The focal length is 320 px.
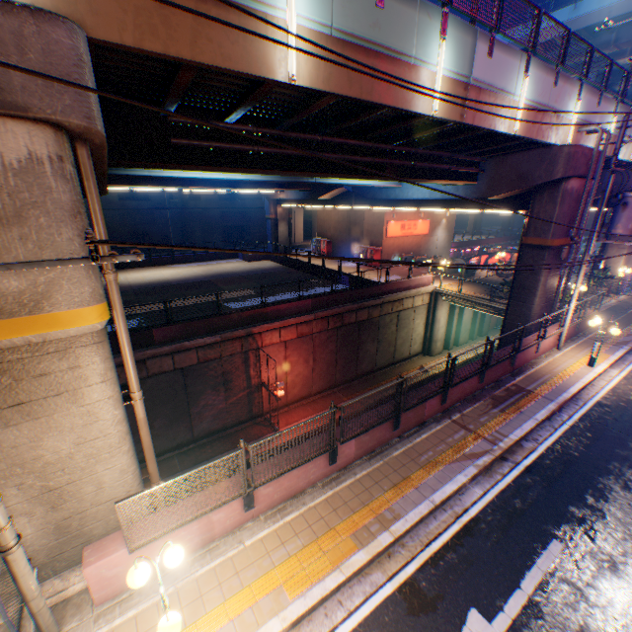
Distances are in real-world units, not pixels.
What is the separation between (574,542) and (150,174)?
18.1m

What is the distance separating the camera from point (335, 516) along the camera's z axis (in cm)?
730

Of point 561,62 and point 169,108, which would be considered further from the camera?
point 561,62

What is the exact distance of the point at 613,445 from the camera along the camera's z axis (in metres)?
9.76

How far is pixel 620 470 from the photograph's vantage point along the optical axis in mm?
8859

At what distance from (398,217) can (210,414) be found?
86.9 ft

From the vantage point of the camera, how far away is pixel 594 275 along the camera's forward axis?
26141mm

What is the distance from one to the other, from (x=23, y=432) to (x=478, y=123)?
15.0 meters

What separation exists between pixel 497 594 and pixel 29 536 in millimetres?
9039

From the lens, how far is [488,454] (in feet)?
29.9

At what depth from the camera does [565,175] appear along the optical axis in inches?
569

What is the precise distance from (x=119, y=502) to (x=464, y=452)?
858 centimetres

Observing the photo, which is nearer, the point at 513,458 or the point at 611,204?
the point at 513,458

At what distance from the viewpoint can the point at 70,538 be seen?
652 centimetres

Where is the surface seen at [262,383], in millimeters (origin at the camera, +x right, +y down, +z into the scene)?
(-3247, 4081, 19062)

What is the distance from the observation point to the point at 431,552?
267 inches

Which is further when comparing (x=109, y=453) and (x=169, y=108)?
(x=169, y=108)

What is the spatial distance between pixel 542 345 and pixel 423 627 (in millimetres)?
13303

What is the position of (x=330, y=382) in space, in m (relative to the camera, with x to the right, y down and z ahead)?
(1.03, 4.80, 22.73)

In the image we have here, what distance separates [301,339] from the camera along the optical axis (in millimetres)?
20094

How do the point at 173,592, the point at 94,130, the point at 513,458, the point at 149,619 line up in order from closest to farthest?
the point at 94,130
the point at 149,619
the point at 173,592
the point at 513,458

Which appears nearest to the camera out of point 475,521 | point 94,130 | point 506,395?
point 94,130

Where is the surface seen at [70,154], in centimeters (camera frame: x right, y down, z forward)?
(-385, -253, 496)
